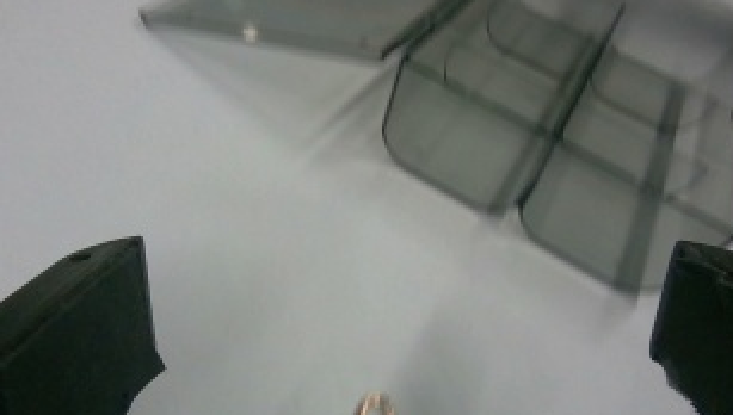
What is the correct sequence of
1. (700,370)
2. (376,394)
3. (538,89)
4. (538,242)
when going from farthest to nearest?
(538,89) → (538,242) → (376,394) → (700,370)

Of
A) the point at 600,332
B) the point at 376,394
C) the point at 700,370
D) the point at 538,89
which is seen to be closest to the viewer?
the point at 700,370

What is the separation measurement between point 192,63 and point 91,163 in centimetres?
7.0

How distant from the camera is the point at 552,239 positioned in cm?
20.3

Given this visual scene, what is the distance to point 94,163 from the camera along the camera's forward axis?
182 millimetres

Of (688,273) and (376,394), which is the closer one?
(688,273)

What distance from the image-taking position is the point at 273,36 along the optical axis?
25.3 cm

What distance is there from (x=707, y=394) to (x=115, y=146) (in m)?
0.188

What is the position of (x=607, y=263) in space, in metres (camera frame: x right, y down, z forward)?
(0.094, 0.022, 0.203)

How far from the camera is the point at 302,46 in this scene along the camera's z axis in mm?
254

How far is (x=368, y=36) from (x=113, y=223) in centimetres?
16.2

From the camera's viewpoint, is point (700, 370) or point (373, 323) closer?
point (700, 370)

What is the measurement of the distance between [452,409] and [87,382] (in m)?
0.111

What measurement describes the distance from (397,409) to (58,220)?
12.2 cm

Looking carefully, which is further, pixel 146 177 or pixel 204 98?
pixel 204 98

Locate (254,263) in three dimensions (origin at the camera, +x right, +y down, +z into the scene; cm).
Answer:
(-3.7, 1.9, 16.9)

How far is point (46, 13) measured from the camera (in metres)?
0.228

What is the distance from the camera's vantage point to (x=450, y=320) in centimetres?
17.2

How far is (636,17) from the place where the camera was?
14.01 inches

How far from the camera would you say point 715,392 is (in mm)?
75

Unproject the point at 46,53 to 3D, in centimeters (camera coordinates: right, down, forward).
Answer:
(-13.1, -6.3, 21.2)

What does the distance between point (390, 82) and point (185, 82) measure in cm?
9.3

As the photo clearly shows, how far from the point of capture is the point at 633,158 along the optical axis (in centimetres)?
25.2
